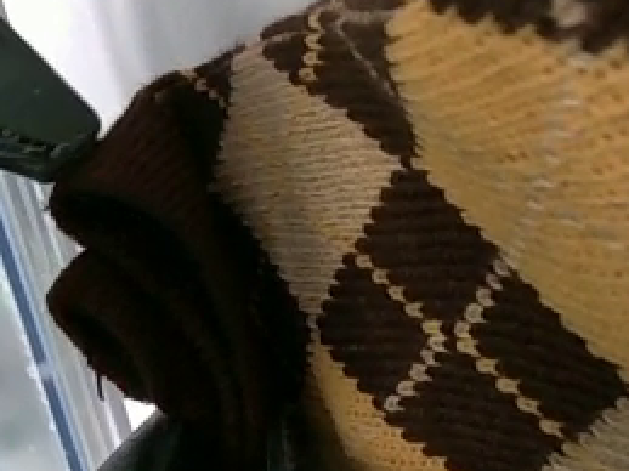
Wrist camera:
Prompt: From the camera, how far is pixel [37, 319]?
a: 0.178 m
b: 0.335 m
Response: b

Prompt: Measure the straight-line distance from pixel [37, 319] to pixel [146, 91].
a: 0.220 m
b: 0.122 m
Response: a

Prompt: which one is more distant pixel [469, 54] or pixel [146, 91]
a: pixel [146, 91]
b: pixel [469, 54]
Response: a

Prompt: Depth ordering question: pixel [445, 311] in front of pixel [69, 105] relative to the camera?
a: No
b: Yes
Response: b

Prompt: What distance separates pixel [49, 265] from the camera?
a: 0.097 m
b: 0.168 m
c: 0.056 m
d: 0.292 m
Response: d

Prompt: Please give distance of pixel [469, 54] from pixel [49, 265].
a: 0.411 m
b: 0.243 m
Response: b

